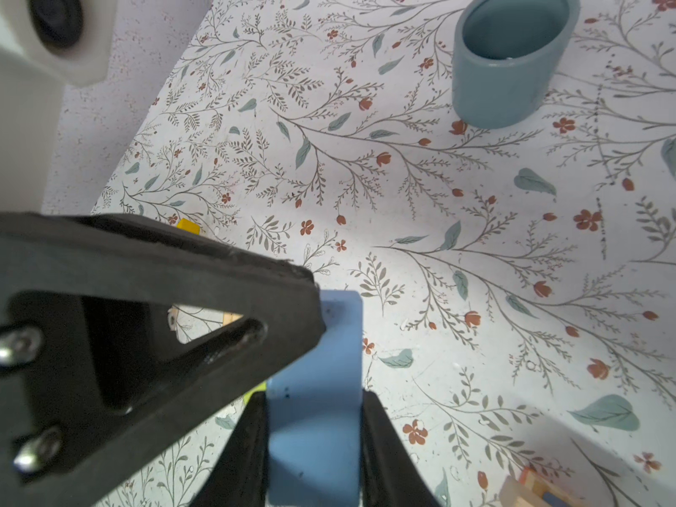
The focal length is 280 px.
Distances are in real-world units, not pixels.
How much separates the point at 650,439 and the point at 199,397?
267 mm

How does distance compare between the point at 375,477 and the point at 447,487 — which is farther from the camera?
the point at 447,487

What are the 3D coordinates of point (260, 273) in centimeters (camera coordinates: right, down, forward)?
(-1.9, 0.5, 6.8)

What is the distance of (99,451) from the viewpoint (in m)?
0.058

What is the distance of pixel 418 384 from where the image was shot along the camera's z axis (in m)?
0.237

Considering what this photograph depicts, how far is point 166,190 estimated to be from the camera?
39.8 centimetres

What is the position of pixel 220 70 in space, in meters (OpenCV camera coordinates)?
(-0.189, -0.274, 0.432)

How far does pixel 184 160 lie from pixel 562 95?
447 mm

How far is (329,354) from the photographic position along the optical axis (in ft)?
0.273

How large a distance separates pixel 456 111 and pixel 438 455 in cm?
27.7

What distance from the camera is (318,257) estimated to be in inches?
11.53

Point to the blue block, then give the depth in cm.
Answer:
[320, 410], 8.3 cm

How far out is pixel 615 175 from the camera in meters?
0.235

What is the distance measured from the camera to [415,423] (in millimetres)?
230

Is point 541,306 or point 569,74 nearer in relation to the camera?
point 541,306

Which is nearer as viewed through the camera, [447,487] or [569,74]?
[447,487]

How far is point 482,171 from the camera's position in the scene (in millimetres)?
266

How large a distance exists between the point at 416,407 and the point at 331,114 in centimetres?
29.9
